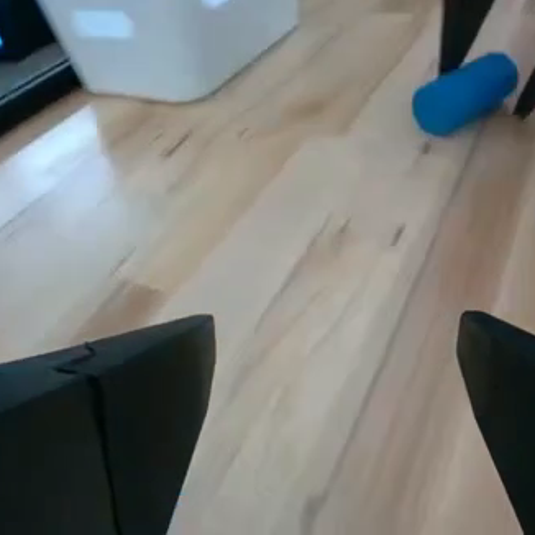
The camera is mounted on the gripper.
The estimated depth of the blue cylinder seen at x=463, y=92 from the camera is 0.303 metres.
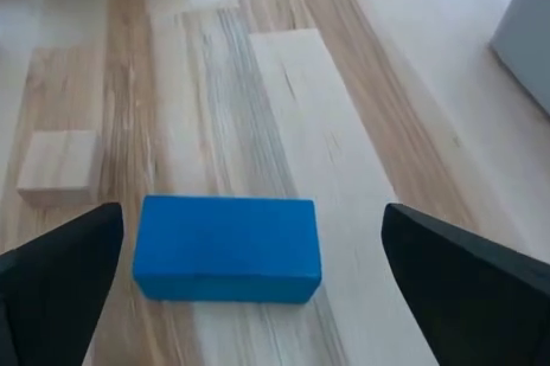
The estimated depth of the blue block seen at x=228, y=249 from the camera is 0.123 metres.
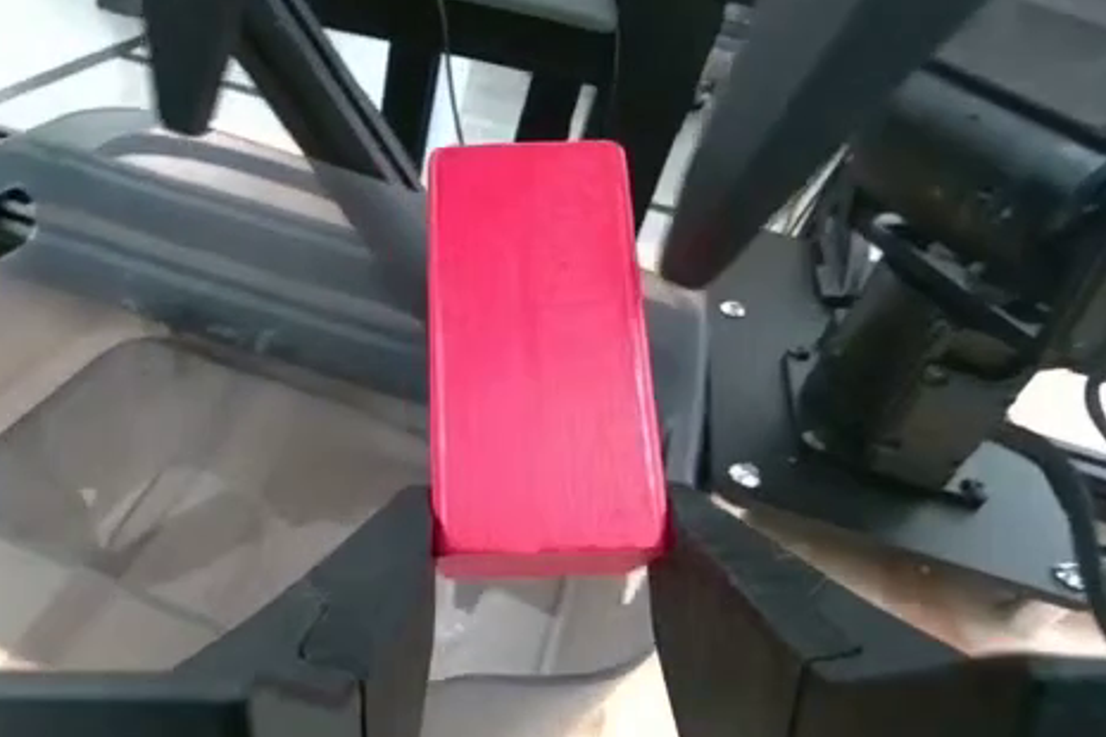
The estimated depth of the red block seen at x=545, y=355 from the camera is 0.101 metres.
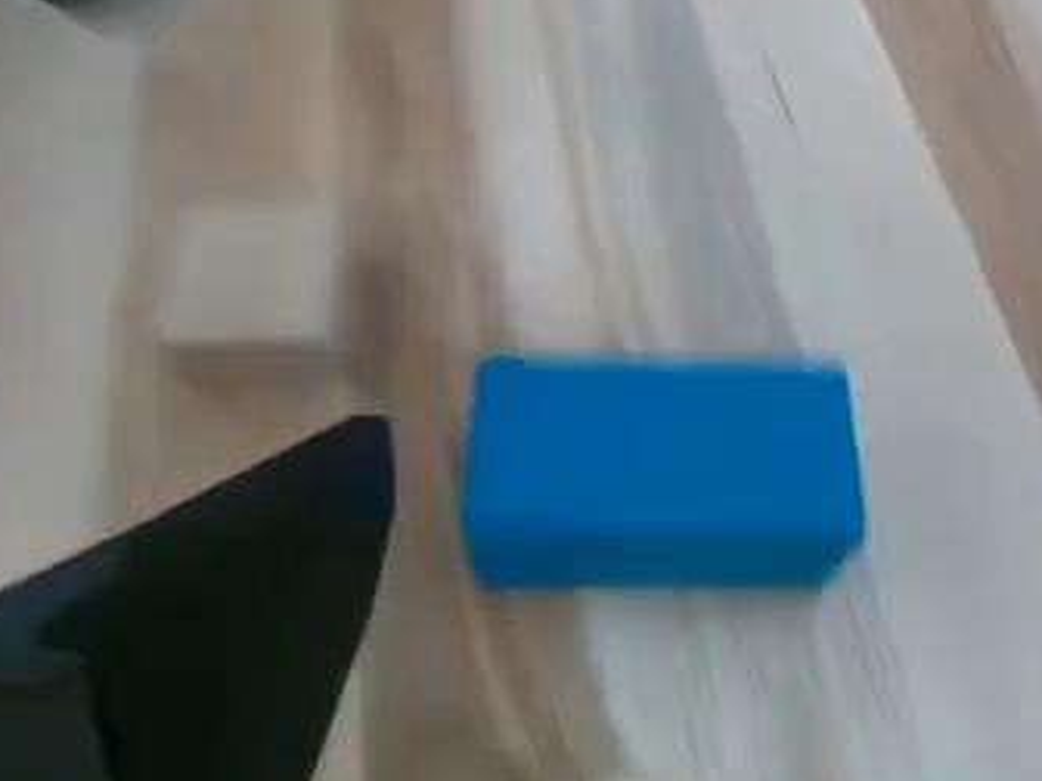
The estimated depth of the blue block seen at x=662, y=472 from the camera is 0.149 metres.
